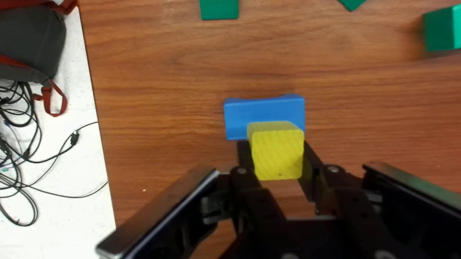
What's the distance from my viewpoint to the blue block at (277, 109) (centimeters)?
That's 19.6 centimeters.
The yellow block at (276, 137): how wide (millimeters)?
It's about 29 millimeters across.
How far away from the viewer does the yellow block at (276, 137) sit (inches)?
Maybe 5.9 inches.
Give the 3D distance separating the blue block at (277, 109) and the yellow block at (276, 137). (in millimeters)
Best guess: 51 millimeters.
